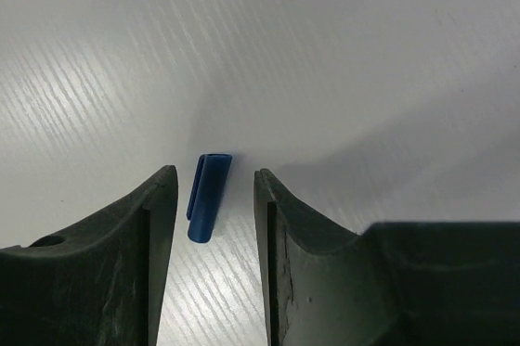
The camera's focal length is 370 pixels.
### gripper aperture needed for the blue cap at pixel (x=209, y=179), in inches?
About 0.5 inches, judging by the image.

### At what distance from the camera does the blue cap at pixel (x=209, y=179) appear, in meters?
0.159 meters.

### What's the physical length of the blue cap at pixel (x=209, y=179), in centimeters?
I'd guess 4.1 centimeters.

